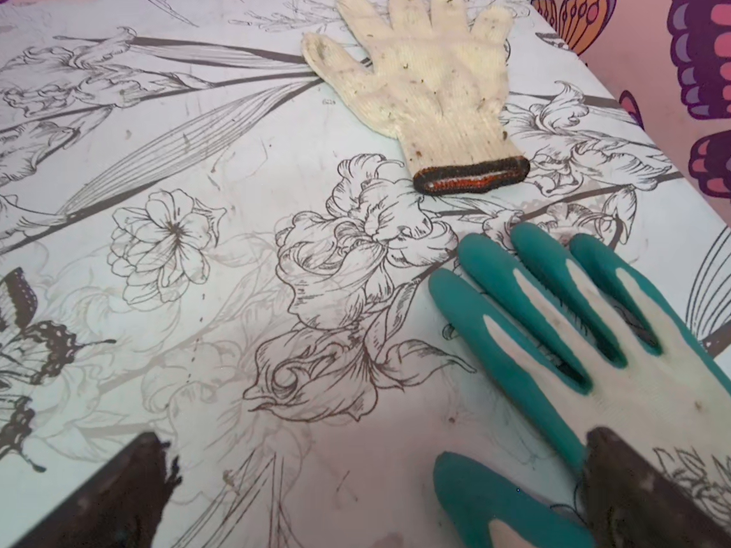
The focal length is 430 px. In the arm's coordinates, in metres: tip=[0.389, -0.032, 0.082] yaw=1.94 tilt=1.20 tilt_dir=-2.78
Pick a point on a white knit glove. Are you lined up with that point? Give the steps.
White knit glove: pixel (432, 95)
Spot straight below the gripper: (367, 519)
Error right in the picture ≈ 0.037 m
Error up in the picture ≈ 0.216 m
Picture right, in the arm's axes = (cos(yaw), sin(yaw)) = (cos(1.94), sin(1.94)) = (-0.361, 0.933)
Picture up, in the arm's axes = (-sin(yaw), cos(yaw)) = (-0.933, -0.361)
Move = error right * picture right + error up * picture up = 0.037 * (-0.361, 0.933) + 0.216 * (-0.933, -0.361) = (-0.215, -0.043) m
New position = tip + move = (0.389, -0.032) + (-0.215, -0.043) = (0.174, -0.075) m
Distance to move = sqrt((-0.215)^2 + (-0.043)^2) = 0.219 m
Lined up (within 0.02 m)? 0.219 >= 0.02, so no
